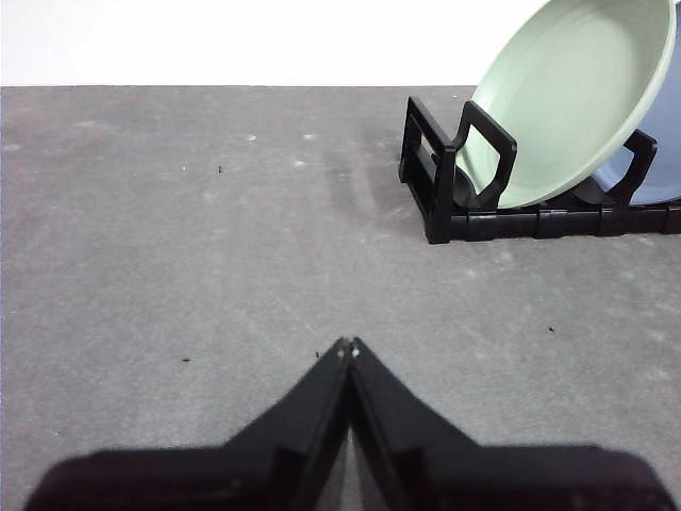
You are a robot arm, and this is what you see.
**How much extra distance from the camera does the spot at pixel 89,20 have compared with the spot at pixel 14,251?**
Roughly 27.7 cm

**Tell me the distance from the viewpoint to the spot at pixel 217,130.**
Roughly 54.0 cm

**Depth to the spot at pixel 586,251, please.**
Roughly 37.1 cm

